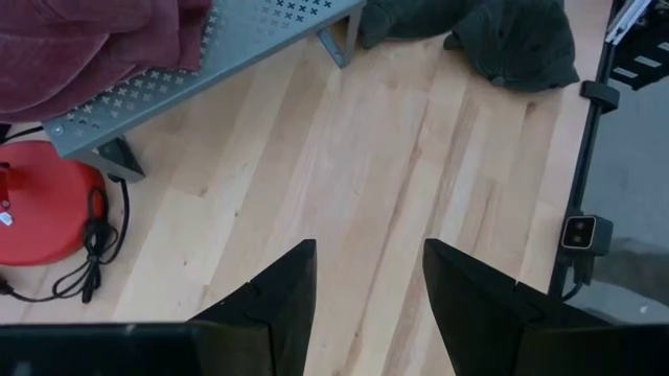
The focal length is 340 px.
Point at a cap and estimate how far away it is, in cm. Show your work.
Position in the image: (514, 38)
Opposite edges: (444, 45), (574, 45)
Size in pixels = 574 - 444 = 130 px
True size ~ 17.3 cm
Distance from the camera = focal length * true size / size in pixels = 340 * 17.3 / 130 = 45.2 cm
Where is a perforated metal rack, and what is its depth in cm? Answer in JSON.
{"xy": [254, 27], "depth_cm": 32.6}
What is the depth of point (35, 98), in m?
0.273
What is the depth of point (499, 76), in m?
0.485
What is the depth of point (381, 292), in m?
0.432
